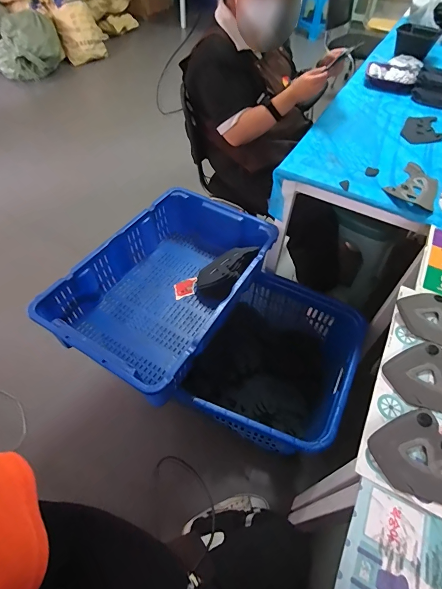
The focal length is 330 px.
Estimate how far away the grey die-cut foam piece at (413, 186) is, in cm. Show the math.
Edges: (383, 187), (433, 208)
Physical size ~ 14.4 cm
Apparent size = sqrt((433 - 383)**2 + (208 - 187)**2) = 54 px
Distance from the camera = focal length * physical size / apparent size = 330 * 14.4 / 54 = 88.0 cm
